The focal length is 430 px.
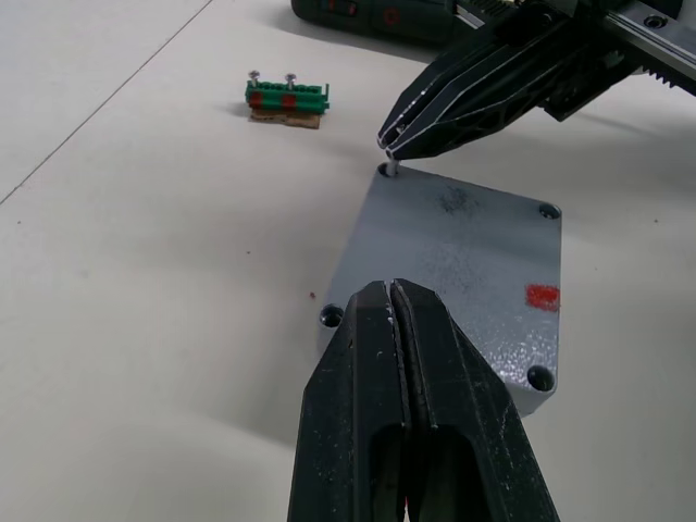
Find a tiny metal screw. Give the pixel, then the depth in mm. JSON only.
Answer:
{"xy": [389, 166], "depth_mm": 162}

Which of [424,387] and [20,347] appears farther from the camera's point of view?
[20,347]

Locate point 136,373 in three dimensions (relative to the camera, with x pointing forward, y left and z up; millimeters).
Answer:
(165, 82, -44)

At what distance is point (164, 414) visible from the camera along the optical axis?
0.514 feet

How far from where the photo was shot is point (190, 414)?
157 millimetres

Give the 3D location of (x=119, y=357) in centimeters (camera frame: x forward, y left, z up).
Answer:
(16.8, 9.0, -3.9)

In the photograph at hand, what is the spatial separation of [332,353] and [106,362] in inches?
5.33

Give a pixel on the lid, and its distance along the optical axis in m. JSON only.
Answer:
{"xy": [468, 272], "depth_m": 0.138}

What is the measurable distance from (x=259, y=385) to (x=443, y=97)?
0.126m

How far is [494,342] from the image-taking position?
0.126 metres

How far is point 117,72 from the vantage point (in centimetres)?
27.4

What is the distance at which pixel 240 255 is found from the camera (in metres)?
0.201

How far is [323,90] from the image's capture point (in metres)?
0.281

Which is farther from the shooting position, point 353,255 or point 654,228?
point 654,228

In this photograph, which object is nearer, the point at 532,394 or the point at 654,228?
the point at 532,394

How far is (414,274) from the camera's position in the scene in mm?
135

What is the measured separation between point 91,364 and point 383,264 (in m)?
0.121

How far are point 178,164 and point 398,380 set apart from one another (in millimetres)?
209

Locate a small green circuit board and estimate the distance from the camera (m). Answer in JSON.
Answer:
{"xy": [285, 99], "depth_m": 0.252}

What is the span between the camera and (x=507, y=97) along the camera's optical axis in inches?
5.71
